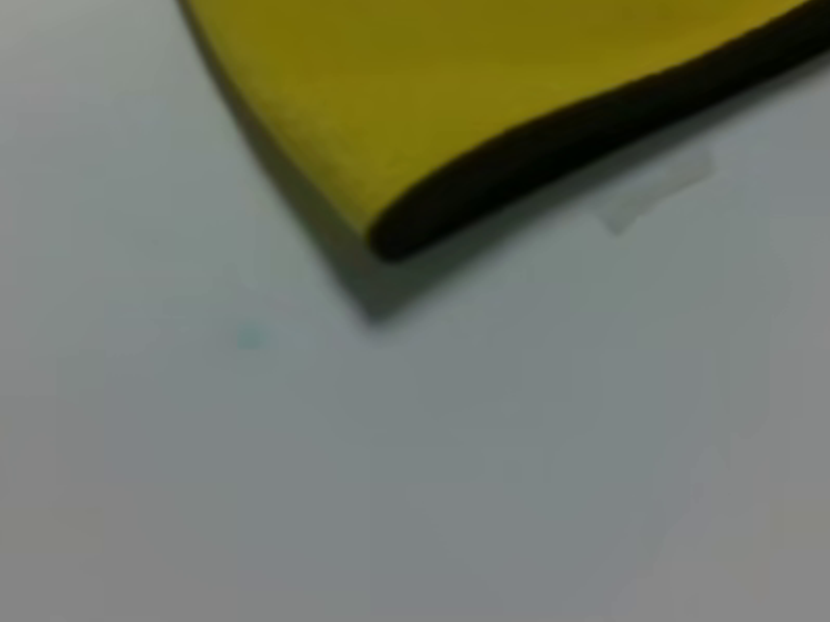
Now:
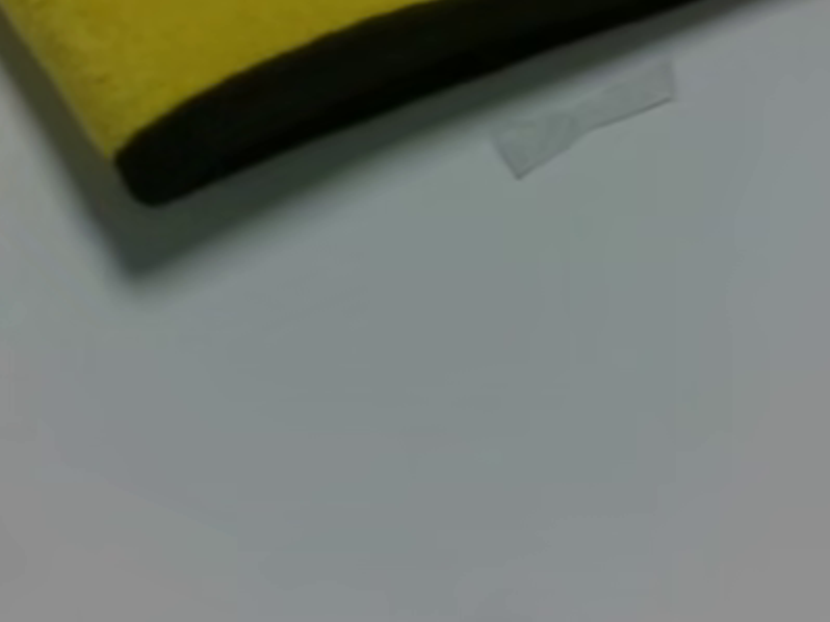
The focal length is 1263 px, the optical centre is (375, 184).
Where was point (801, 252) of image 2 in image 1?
[827, 275]
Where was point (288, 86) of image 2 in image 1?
[467, 175]
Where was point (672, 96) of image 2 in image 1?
[714, 174]
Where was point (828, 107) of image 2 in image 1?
[827, 171]
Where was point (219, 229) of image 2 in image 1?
[425, 287]
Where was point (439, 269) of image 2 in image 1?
[572, 304]
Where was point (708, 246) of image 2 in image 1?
[758, 275]
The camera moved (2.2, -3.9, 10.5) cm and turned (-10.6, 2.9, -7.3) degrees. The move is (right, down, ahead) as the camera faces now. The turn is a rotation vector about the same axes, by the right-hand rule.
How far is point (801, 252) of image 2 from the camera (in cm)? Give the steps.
Match in image 1: (827, 275)
Lens distortion: small
Without the rotation = (827, 275) rotated by (10.6, -2.9, 7.3) degrees = (756, 94)
Disparity in y = 94 - 252 = -158 px
Pixels from centre = 94 - 184 = -90 px
Depth = (focal length * move down - pixels from centre * move ahead) / disparity = (1263 * (-3.9) - (-90) * 10.5) / (-158) = (-4925.7 - (-945)) / (-158) = -3980.7 / (-158) = 25.2 cm
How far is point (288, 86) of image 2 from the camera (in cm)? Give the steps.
Match in image 1: (467, 175)
Lens distortion: small
Without the rotation = (467, 175) rotated by (10.6, -2.9, 7.3) degrees = (419, -53)
Disparity in y = -53 - 86 = -139 px
Pixels from centre = -53 - 184 = -237 px
Depth = (focal length * move down - pixels from centre * move ahead) / disparity = (1263 * (-3.9) - (-237) * 10.5) / (-139) = (-4925.7 - (-2488.5)) / (-139) = -2437.2 / (-139) = 17.5 cm
